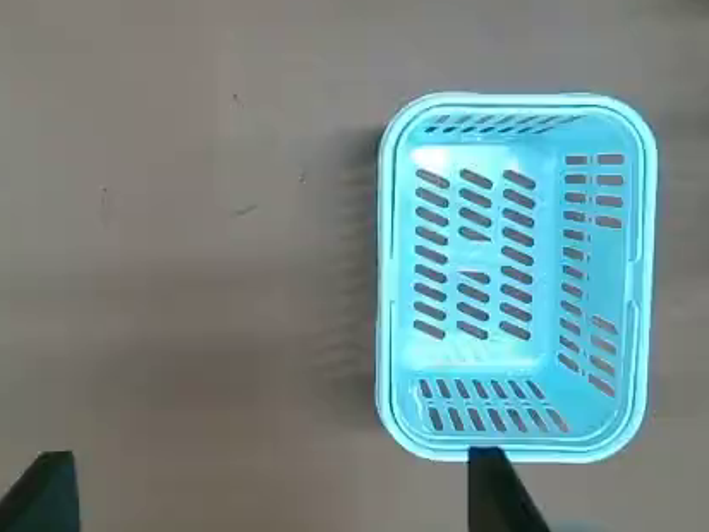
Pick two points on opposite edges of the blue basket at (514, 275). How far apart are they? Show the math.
True span ≈ 20.1 cm
Edges: (378, 276), (651, 280)
Apparent span = √((651 − 378)² + (280 − 276)²) = 273 px
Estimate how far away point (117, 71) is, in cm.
63.5
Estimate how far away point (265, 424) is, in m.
0.659
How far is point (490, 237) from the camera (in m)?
0.636
